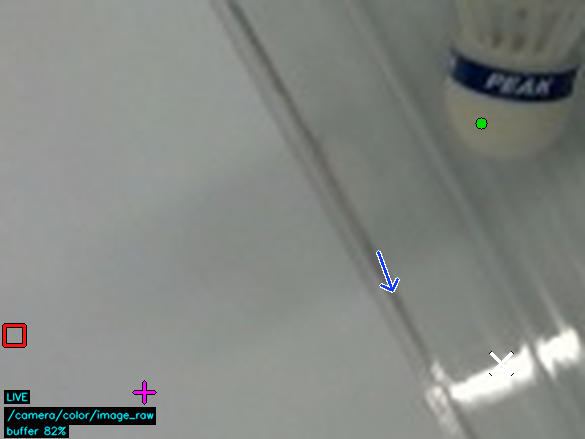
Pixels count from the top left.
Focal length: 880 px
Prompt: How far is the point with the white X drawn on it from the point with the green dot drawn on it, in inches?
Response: 2.2

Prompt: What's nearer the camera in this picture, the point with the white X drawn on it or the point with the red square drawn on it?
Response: point with the white X drawn on it

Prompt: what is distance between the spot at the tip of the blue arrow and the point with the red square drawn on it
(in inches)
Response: 3.8

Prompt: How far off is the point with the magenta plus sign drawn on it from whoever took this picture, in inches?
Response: 9.1

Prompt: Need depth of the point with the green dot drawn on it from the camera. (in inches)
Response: 7.6

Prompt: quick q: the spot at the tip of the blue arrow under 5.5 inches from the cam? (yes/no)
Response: No.

